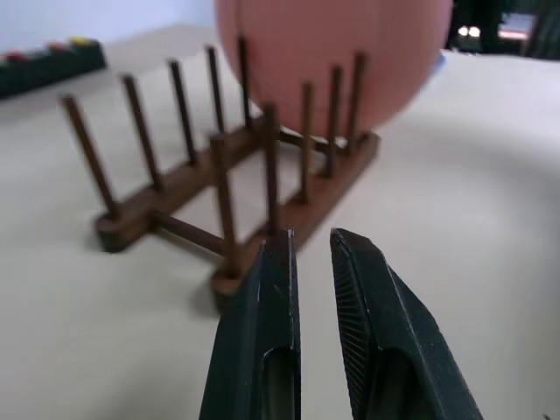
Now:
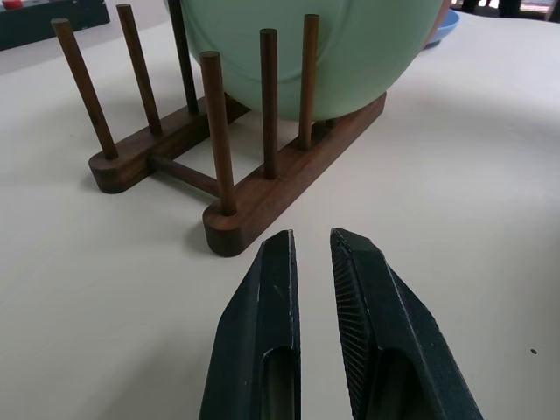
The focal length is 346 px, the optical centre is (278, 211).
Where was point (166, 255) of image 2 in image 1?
[172, 319]
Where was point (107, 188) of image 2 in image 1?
[109, 248]
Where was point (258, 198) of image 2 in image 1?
hidden
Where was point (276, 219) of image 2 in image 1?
hidden
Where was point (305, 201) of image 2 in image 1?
[310, 254]
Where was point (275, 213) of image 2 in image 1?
hidden
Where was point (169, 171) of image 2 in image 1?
[172, 229]
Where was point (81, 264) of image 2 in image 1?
[85, 334]
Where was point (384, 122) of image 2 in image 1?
[382, 166]
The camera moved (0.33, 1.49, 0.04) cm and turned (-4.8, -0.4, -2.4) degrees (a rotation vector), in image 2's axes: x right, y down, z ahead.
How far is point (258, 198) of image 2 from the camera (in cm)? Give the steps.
In image 1: hidden, so can't triangulate
Depth by eye ≈ 17.2 cm
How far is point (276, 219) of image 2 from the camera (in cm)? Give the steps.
In image 1: hidden, so can't triangulate
Depth by eye ≈ 19.1 cm
